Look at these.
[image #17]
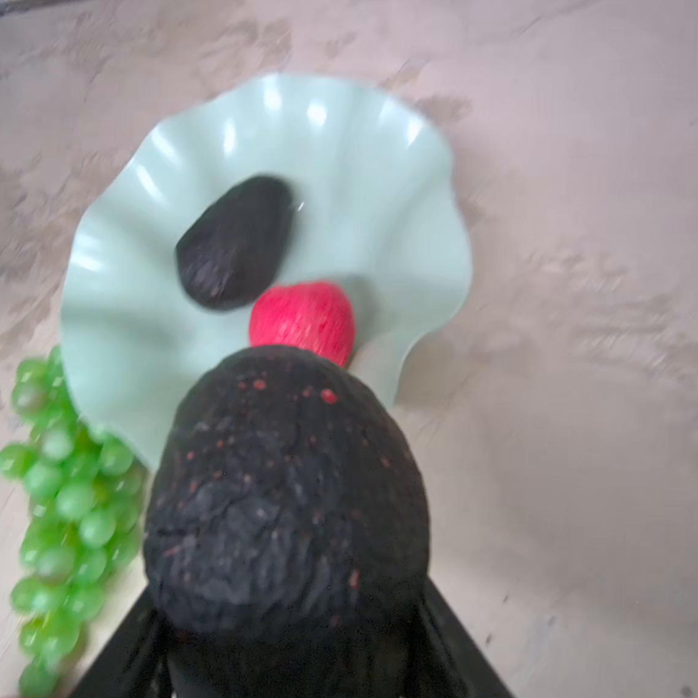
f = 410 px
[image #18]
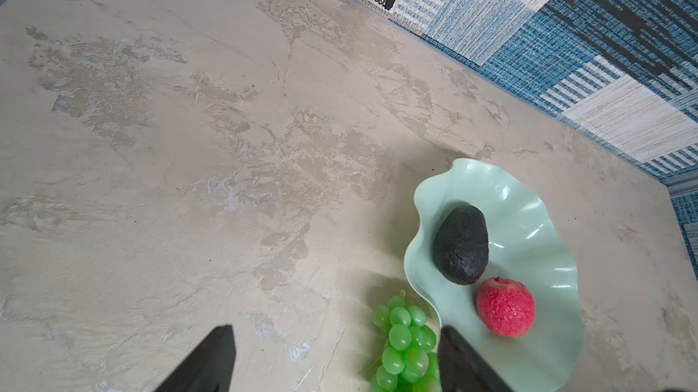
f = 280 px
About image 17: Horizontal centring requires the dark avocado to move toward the right.
